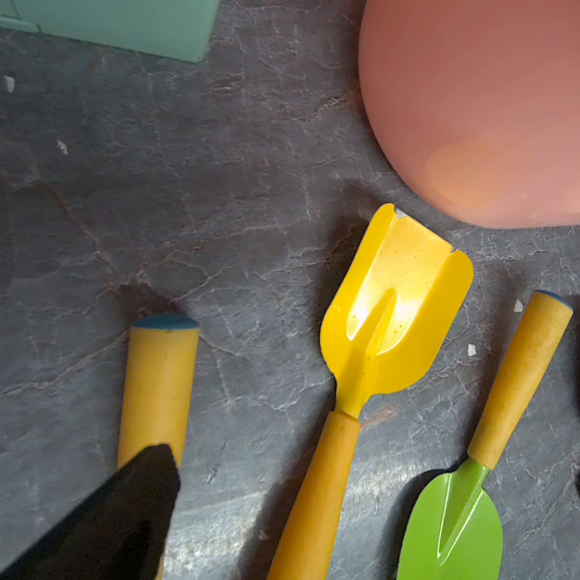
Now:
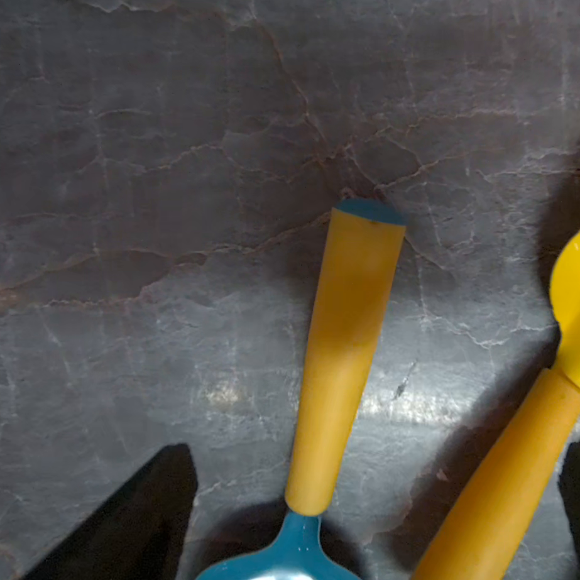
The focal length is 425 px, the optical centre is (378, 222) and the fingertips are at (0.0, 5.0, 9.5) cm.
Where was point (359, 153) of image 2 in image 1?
[151, 276]
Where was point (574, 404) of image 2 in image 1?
[352, 432]
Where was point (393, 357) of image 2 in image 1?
[204, 444]
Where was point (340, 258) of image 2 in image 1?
[142, 369]
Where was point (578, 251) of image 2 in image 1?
[336, 317]
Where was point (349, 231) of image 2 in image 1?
[148, 343]
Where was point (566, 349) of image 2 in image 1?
[341, 392]
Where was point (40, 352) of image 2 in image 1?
out of view
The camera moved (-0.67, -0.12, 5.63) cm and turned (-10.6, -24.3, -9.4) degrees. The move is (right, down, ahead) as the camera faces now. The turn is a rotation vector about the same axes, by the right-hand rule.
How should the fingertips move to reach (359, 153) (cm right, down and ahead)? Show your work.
Match in image 1: (151, 276)
Lens distortion: small, but non-square pixels can throw off triangulation
Estimated depth ≈ 15.3 cm
Right of the camera ≈ -0.7 cm
Down from the camera ≈ -2.3 cm
Offset = (right, down, depth) - fingertips = (-0.7, -2.3, 15.3) - (0.0, 5.0, 9.5) = (-0.7, -7.3, 5.8) cm
Would the fingertips close on that exact spot? no
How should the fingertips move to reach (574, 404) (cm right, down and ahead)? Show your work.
Match in image 1: (352, 432)
Lens distortion: small
Without the rotation = (352, 432) rotated by (10.6, 24.3, 9.4) degrees = (506, 356)
Parallax in x = 506 - 574 = -68 px
Pixels from centre = 506 - 378 = 128 px
Depth = (focal length * move right - pixels from centre * move ahead) / parallax = (425 * (-0.67) - 128 * 5.63) / (-68) = (-284.75 - 720.64) / (-68) = -1005.39 / (-68) = 14.8 cm
Right of the camera ≈ 6.9 cm
Down from the camera ≈ 6.0 cm
Offset = (right, down, depth) - fingertips = (6.9, 6.0, 14.8) - (0.0, 5.0, 9.5) = (6.9, 1.0, 5.3) cm
Would the fingertips close on that exact spot? no
